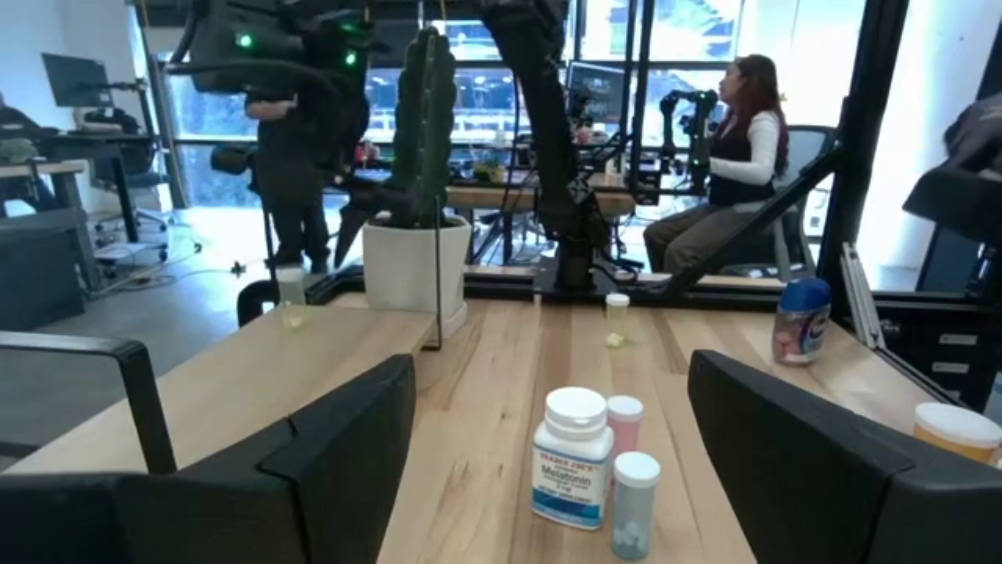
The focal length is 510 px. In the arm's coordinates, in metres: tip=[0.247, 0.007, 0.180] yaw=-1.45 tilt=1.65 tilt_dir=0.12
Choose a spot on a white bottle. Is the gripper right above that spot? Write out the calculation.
White bottle: pixel (572, 441)
Where the gripper would land: below the image
Offset right in the image ~ 0.032 m
Offset up in the image ~ 0.176 m
Image right, in the arm's axes = (cos(yaw), sin(yaw)) = (cos(-1.45), sin(-1.45)) = (0.121, -0.993)
Image up, in the arm's axes = (-sin(yaw), cos(yaw)) = (0.993, 0.121)
Move = offset right * image right + offset up * image up = 0.032 * (0.121, -0.993) + 0.176 * (0.993, 0.121) = (0.179, -0.010) m
New position = tip + move = (0.247, 0.007) + (0.179, -0.010) = (0.426, -0.003) m
Distance to move = sqrt(0.179**2 + (-0.010)**2) = 0.179 m
Lined up (within 0.02 m)? 0.179 >= 0.02, so no
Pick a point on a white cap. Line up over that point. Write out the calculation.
White cap: pixel (637, 469)
Where the gripper would land: below the image
Offset right in the image ~ 0.069 m
Offset up in the image ~ 0.156 m
Image right, in the arm's axes = (cos(yaw), sin(yaw)) = (cos(-1.45), sin(-1.45)) = (0.121, -0.993)
Image up, in the arm's axes = (-sin(yaw), cos(yaw)) = (0.993, 0.121)
Move = offset right * image right + offset up * image up = 0.069 * (0.121, -0.993) + 0.156 * (0.993, 0.121) = (0.163, -0.050) m
New position = tip + move = (0.247, 0.007) + (0.163, -0.050) = (0.410, -0.043) m
Distance to move = sqrt(0.163**2 + (-0.050)**2) = 0.170 m
Lined up already (within 0.02 m)? 0.170 >= 0.02, so no
